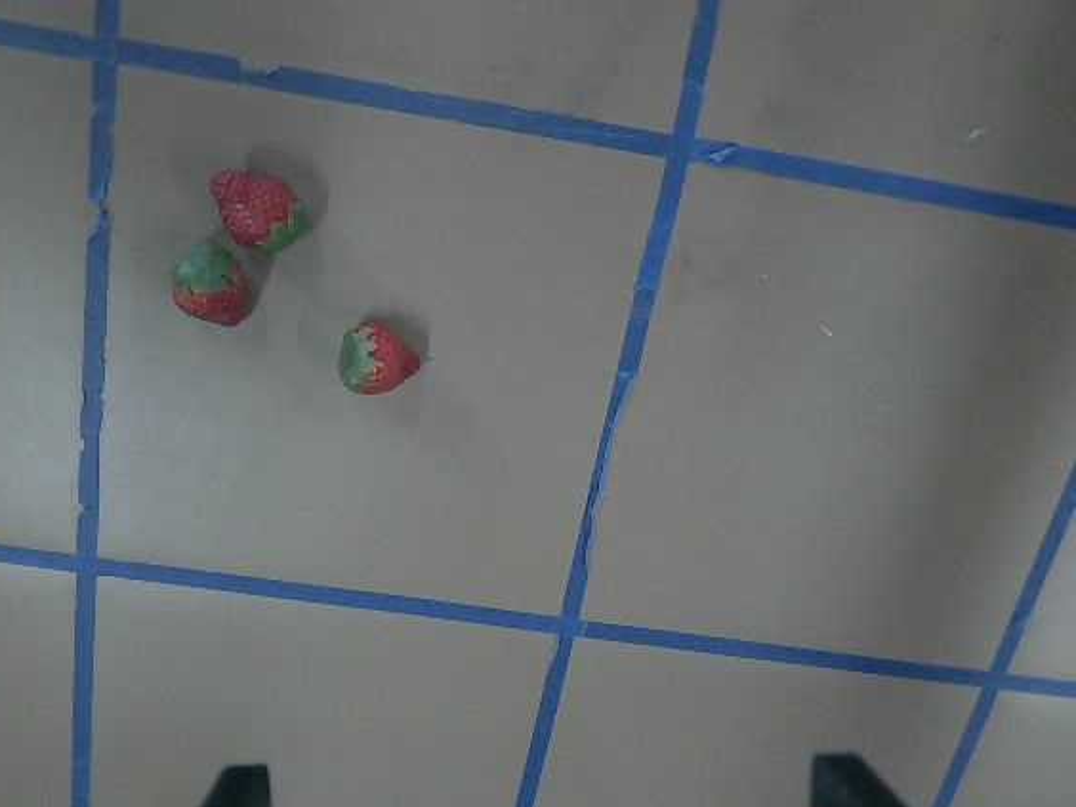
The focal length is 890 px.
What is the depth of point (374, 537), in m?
0.436
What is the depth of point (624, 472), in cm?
42.9
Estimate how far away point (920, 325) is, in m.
0.410
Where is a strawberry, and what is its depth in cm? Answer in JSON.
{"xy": [260, 208], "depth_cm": 35.5}
